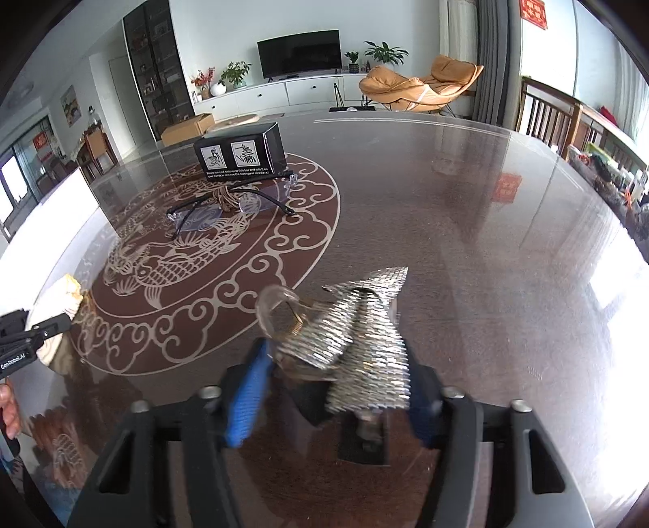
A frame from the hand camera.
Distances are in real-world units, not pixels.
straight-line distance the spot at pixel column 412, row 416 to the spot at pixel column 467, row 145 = 38.2 centimeters
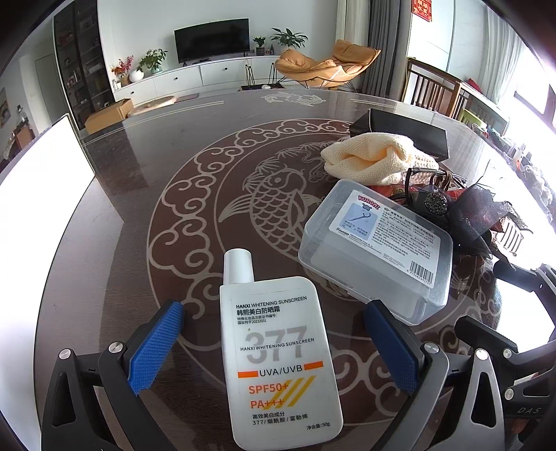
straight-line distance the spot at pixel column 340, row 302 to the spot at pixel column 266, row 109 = 30.2 centimeters
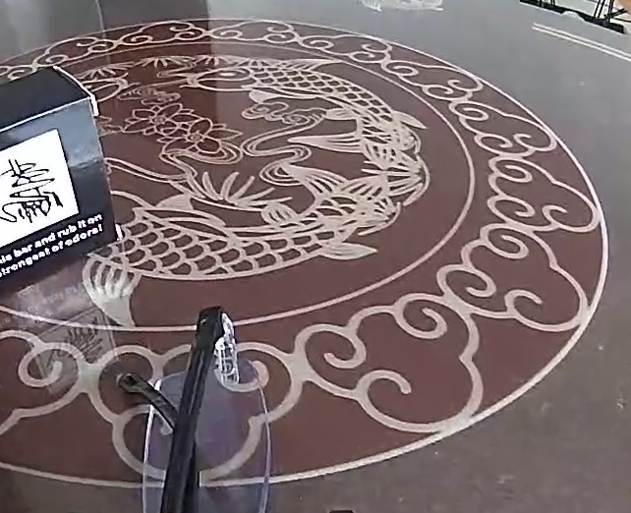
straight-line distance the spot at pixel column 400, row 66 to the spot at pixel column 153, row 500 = 27.8 centimeters
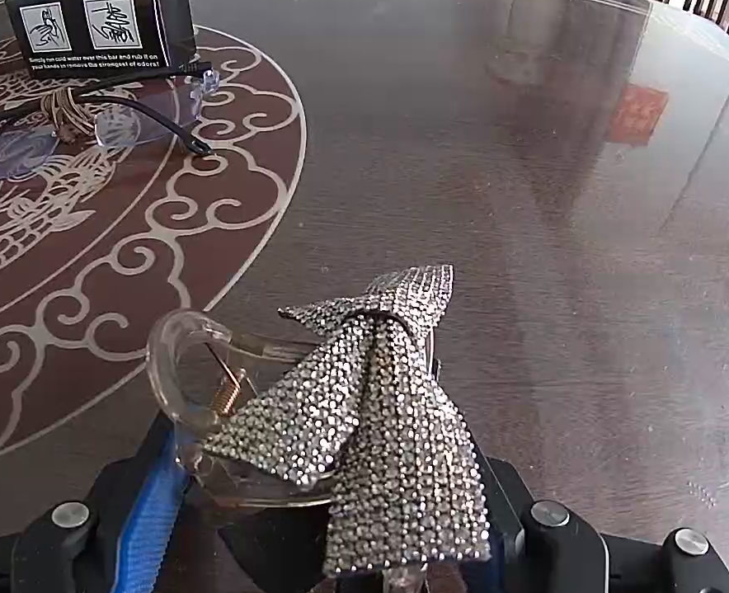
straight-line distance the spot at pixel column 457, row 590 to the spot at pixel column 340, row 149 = 16.5 centimeters
